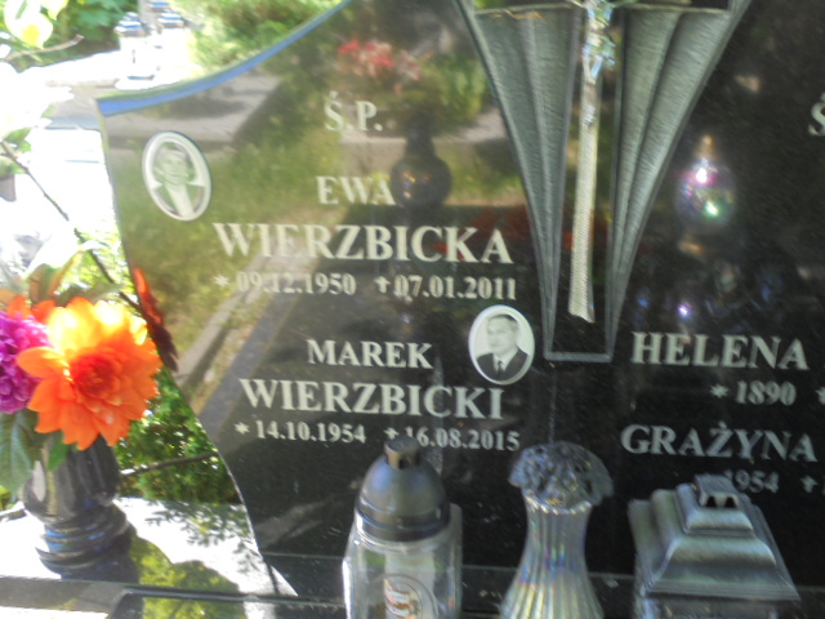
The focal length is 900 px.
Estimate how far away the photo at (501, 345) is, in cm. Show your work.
Edges: (501, 304), (501, 385)
True span ~ 10.5 cm
Span in pixels = 385 - 304 = 81 px
Depth = focal length * true span / span in pixels = 900 * 10.5 / 81 = 116.7 cm
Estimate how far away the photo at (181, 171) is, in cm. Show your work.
Edges: (178, 132), (178, 220)
True span ~ 11.1 cm
Span in pixels = 220 - 132 = 88 px
Depth = focal length * true span / span in pixels = 900 * 11.1 / 88 = 113.5 cm
